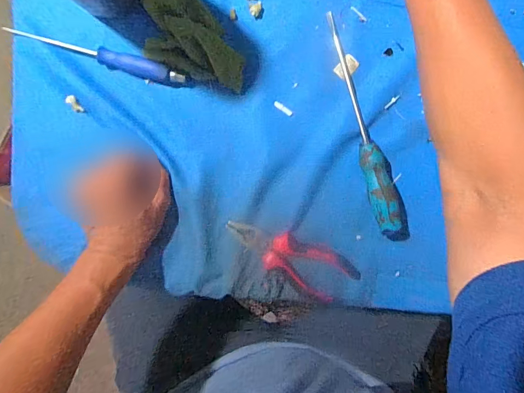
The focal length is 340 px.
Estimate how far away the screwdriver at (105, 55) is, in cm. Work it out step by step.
Edges: (8, 27), (190, 86)
True size across the line of sight ≈ 20.3 cm
Size in pixels = √((190 - 8)² + (86 - 27)²) = 191 px
Depth = focal length × true size / size in pixels = 340 × 20.3 / 191 = 36.1 cm
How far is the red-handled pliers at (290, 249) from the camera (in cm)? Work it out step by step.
Edges: (227, 228), (332, 298)
True size across the line of sight ≈ 14.6 cm
Size in pixels = √((332 - 227)² + (298 - 228)²) = 126 px
Depth = focal length × true size / size in pixels = 340 × 14.6 / 126 = 39.4 cm
